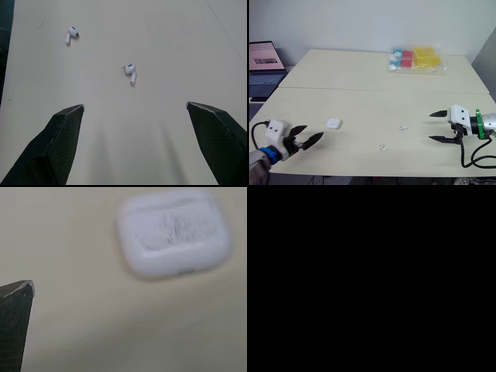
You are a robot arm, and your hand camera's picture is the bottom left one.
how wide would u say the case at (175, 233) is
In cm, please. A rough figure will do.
Around 5 centimeters
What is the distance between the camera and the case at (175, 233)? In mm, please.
Around 164 millimeters
